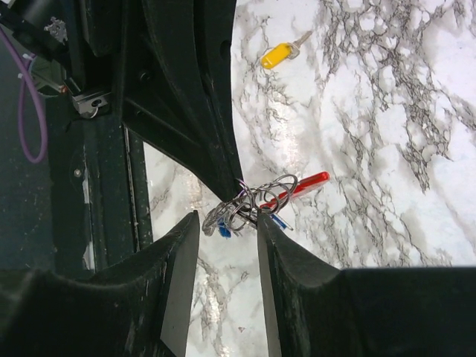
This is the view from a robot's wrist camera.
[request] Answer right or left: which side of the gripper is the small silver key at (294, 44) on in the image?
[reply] right
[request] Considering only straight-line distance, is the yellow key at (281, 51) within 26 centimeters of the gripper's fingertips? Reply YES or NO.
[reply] NO
